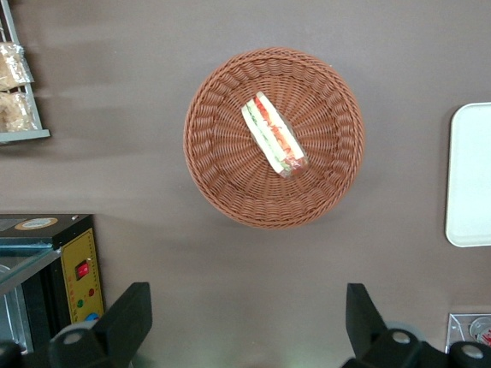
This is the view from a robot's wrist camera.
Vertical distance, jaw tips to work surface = 45.0 centimeters
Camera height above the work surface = 59.8 centimeters
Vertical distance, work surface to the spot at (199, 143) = 3.4 centimeters
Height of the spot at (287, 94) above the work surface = 1.5 centimeters
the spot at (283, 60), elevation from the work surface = 5.2 centimeters
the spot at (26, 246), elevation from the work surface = 13.0 centimeters
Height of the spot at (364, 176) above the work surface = 0.0 centimeters
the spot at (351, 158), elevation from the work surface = 5.4 centimeters
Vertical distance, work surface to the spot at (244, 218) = 5.3 centimeters
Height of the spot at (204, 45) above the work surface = 0.0 centimeters
